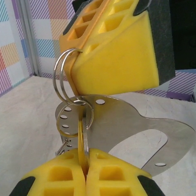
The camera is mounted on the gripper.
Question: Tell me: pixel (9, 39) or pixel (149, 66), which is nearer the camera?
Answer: pixel (149, 66)

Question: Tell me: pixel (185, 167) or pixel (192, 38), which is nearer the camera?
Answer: pixel (192, 38)

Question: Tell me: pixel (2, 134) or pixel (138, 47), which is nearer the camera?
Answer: pixel (138, 47)

